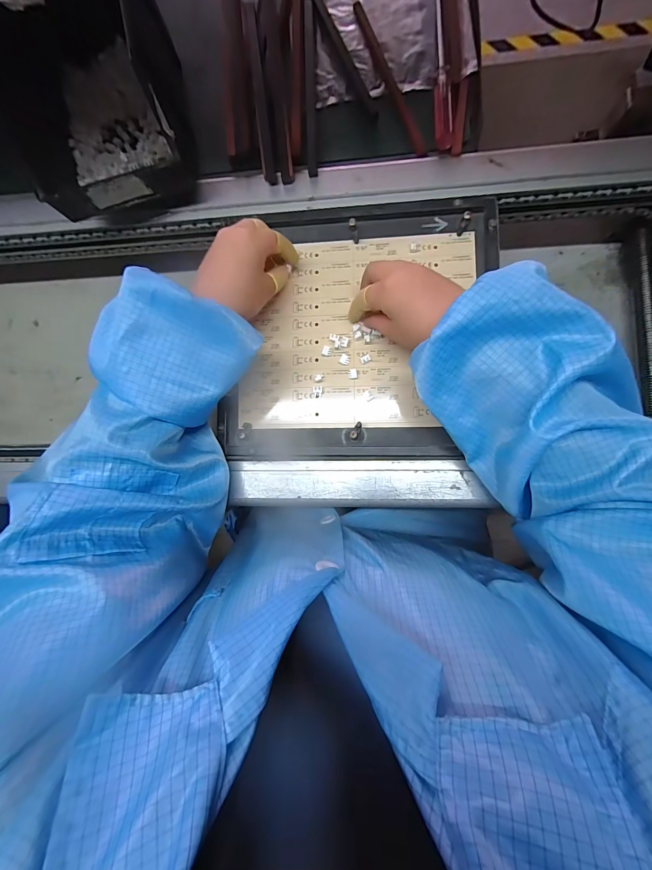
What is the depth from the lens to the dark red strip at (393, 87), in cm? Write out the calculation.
Opposite edges: (353, 3), (423, 157)
Real size parallel to the image plane ~ 18.4 cm
Size in the image = sqrt((423 - 353)**2 + (157 - 3)**2) = 169 px
Focal length ~ 330 px
Depth = focal length * real size / size in the image = 330 * 18.4 / 169 = 35.9 cm
